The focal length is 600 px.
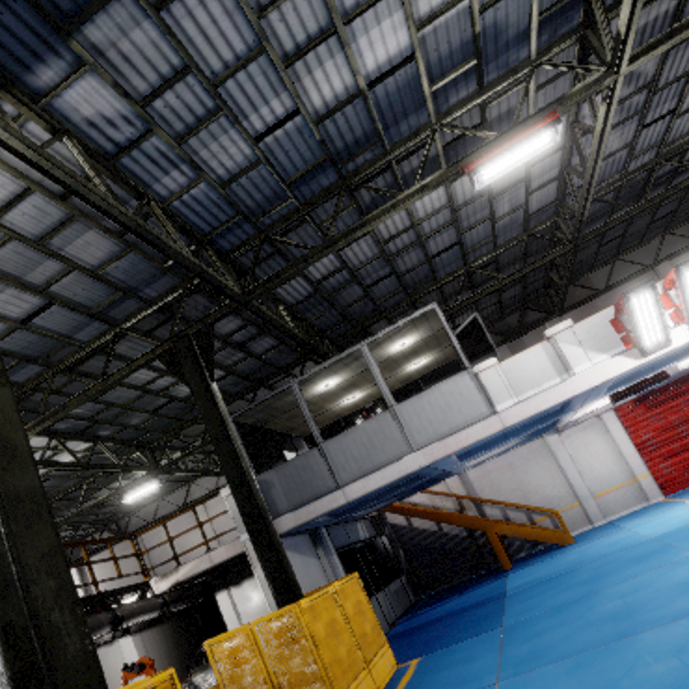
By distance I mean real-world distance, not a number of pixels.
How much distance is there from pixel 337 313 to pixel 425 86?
317 inches

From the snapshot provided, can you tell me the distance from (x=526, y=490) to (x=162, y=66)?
20964 mm

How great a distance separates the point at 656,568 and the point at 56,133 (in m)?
12.9

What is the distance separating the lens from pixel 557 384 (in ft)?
44.2

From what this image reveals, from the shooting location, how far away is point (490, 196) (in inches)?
615

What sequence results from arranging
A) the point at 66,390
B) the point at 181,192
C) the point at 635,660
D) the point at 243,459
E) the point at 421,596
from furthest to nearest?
the point at 421,596 > the point at 66,390 > the point at 243,459 > the point at 181,192 > the point at 635,660

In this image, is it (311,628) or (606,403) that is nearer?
(311,628)

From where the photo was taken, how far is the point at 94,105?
8.13 meters

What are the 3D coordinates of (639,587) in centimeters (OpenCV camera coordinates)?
(540, 453, 1096)

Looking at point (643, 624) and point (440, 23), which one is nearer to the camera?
point (643, 624)

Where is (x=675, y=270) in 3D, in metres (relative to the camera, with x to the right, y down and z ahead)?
(6.28, -1.29, 12.38)

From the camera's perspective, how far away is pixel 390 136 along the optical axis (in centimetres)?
1176

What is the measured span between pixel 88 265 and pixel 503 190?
33.2ft

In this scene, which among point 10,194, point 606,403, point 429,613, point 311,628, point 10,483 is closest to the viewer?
point 10,483

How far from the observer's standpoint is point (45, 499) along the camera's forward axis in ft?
12.4

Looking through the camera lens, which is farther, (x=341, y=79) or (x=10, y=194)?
(x=341, y=79)

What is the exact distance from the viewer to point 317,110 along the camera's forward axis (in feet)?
33.6

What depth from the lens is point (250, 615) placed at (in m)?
17.6

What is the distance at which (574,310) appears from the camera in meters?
25.4

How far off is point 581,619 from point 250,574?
35.1ft

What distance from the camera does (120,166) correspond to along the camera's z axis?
9.22 metres

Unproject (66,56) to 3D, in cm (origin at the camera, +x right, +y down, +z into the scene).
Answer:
(-335, -337, 740)

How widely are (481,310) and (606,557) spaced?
35.8 feet
